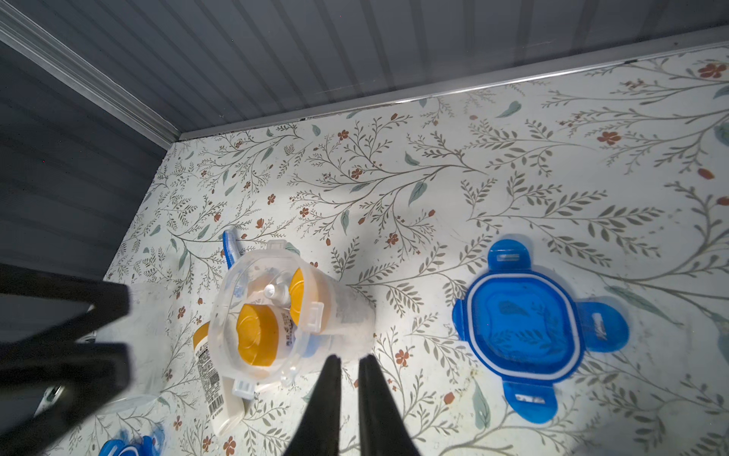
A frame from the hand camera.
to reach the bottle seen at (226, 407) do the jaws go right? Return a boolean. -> false
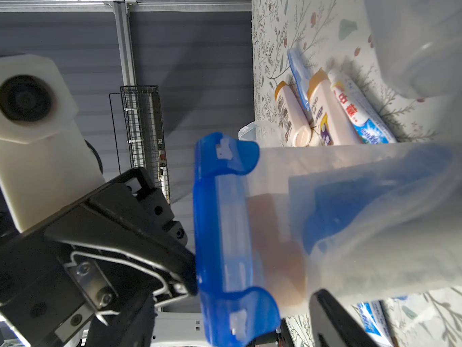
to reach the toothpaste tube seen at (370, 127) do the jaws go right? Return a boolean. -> true
